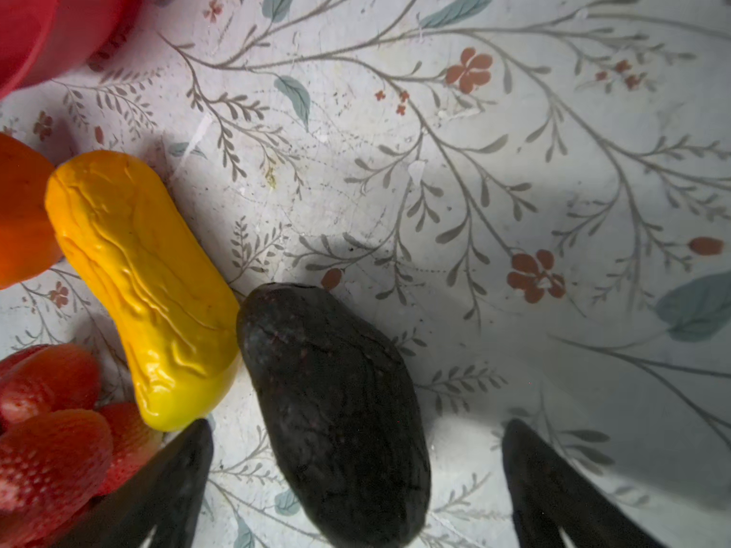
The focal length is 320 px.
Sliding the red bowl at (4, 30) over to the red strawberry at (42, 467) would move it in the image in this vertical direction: down.
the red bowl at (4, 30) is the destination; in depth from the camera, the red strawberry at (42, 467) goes farther
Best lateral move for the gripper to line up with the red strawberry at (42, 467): left.
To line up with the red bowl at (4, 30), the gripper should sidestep left.
